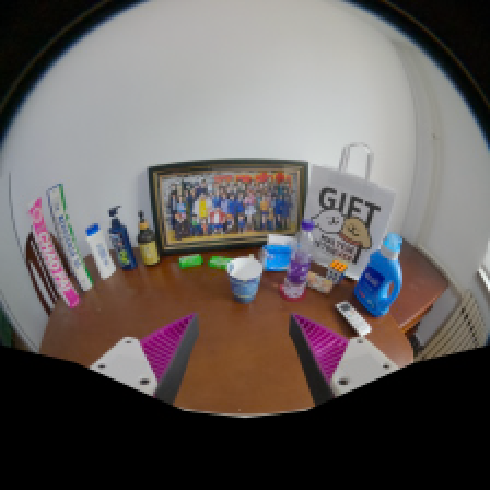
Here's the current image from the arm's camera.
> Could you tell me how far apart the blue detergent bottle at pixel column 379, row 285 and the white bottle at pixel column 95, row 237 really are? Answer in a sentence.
The blue detergent bottle at pixel column 379, row 285 and the white bottle at pixel column 95, row 237 sit about 0.892 m from each other.
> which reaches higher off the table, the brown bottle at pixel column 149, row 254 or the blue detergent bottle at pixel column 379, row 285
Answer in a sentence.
The one that's taller is the blue detergent bottle.
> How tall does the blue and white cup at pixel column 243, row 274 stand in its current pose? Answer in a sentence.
The blue and white cup at pixel column 243, row 274 rises 0.109 m from the table.
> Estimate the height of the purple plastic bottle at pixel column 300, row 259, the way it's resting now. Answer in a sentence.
As it sits, the purple plastic bottle at pixel column 300, row 259 is 0.238 m tall.
